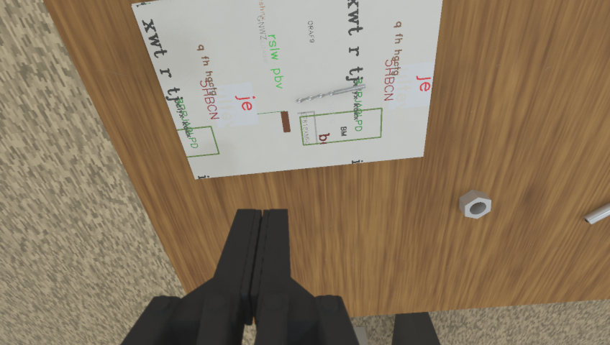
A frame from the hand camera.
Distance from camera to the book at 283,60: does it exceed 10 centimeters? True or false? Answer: true
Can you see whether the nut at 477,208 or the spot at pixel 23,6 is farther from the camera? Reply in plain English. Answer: Comparing how far the nut at 477,208 and the spot at pixel 23,6 are from the camera, the farther is the spot at pixel 23,6.
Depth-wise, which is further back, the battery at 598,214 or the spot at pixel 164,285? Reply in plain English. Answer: Comparing how far the battery at 598,214 and the spot at pixel 164,285 are from the camera, the farther is the spot at pixel 164,285.
